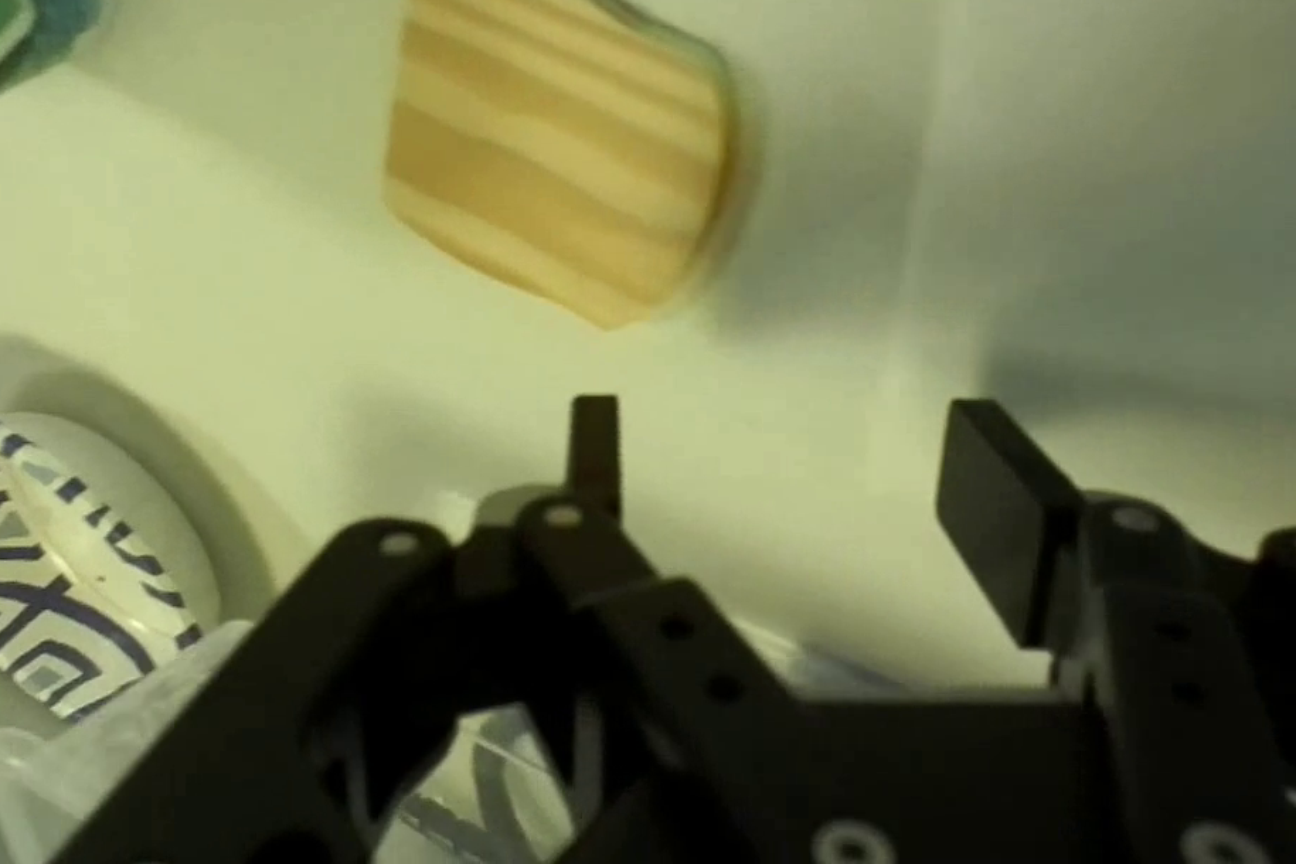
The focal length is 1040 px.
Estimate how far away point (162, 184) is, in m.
0.266
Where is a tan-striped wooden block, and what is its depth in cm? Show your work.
Location: (553, 143)
Endpoints: (398, 60), (729, 214)
Size in pixels = sqrt((729 - 398)^2 + (214 - 60)^2) = 365 px
Physical size: about 7.3 cm
Distance from the camera = focal length * physical size / size in pixels = 1040 * 7.3 / 365 = 20.8 cm
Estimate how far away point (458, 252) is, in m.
0.224
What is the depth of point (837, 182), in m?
0.181
